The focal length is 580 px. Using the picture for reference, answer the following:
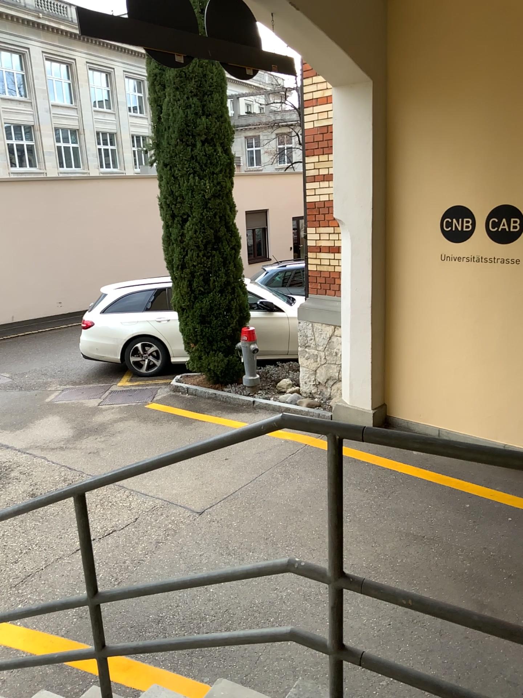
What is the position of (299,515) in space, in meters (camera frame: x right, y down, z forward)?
(0.30, 1.34, 4.45)

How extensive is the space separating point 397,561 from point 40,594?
7.66 feet

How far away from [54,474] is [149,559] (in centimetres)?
125

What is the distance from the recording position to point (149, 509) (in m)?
4.68

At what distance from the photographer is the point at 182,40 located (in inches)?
149

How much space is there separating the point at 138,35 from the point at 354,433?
3058 mm

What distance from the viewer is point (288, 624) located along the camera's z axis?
10.5ft

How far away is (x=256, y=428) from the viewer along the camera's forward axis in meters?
1.68

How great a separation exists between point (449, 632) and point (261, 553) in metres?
1.29

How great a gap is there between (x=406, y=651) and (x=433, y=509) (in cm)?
146

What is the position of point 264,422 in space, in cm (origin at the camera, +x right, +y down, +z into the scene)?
(1, 23, 165)

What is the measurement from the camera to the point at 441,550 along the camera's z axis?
3.95 meters

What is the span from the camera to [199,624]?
331 centimetres

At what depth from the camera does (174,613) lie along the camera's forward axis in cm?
338

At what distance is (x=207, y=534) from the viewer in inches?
168

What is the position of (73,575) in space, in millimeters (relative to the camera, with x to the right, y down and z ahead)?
(-1278, 1599, 3953)

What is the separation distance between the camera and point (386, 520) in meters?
4.33
